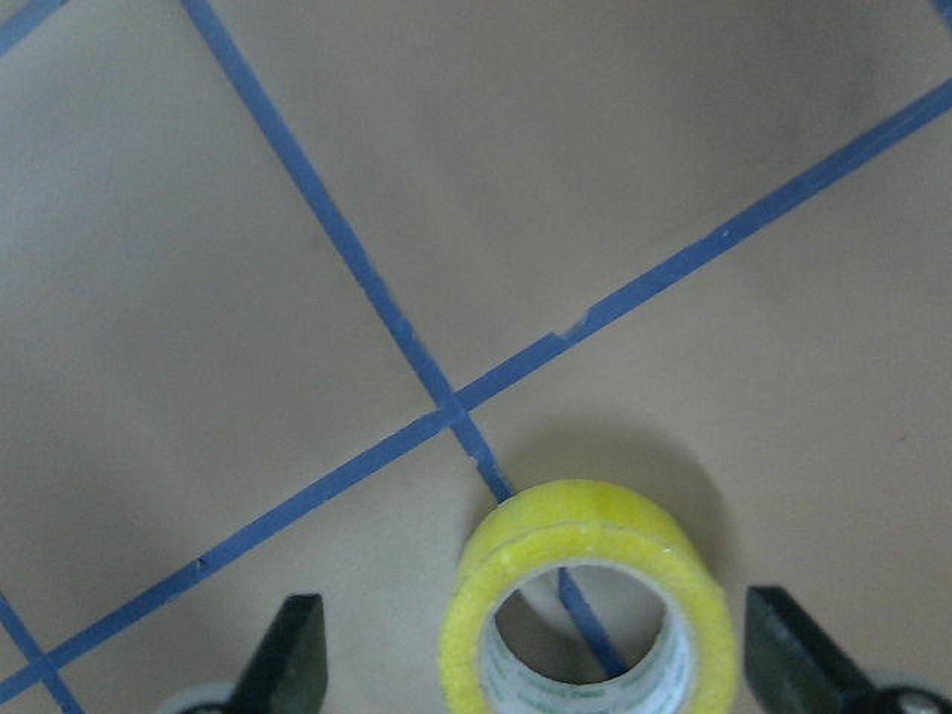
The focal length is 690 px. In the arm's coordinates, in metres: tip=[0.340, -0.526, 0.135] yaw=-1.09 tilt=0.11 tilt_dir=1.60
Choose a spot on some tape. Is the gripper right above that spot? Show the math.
Tape: pixel (560, 524)
Going straight down, the gripper lands at: (540, 469)
Offset right in the image ~ 0.008 m
Offset up in the image ~ -0.011 m
Image right, in the arm's axes = (cos(yaw), sin(yaw)) = (cos(-1.09), sin(-1.09)) = (0.462, -0.887)
Image up, in the arm's axes = (-sin(yaw), cos(yaw)) = (0.887, 0.462)
Move = offset right * image right + offset up * image up = 0.008 * (0.462, -0.887) + (-0.011) * (0.887, 0.462) = (-0.006, -0.012) m
Goal = tip + move = (0.340, -0.526) + (-0.006, -0.012) = (0.334, -0.538) m
Distance to move = sqrt((-0.006)**2 + (-0.012)**2) = 0.013 m
Lined up (within 0.02 m)? 0.013 < 0.02, so yes
